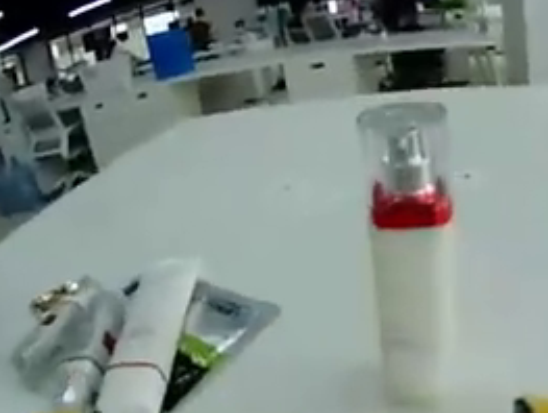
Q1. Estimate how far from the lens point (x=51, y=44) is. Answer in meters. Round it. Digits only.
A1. 5.35

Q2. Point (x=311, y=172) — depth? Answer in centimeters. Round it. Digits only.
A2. 61

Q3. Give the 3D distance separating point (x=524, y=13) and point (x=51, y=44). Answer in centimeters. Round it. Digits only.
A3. 581

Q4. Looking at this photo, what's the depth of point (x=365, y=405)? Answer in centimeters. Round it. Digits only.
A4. 24

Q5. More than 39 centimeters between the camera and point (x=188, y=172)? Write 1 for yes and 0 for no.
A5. 1

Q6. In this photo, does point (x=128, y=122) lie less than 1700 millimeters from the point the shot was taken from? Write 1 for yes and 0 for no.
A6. 0

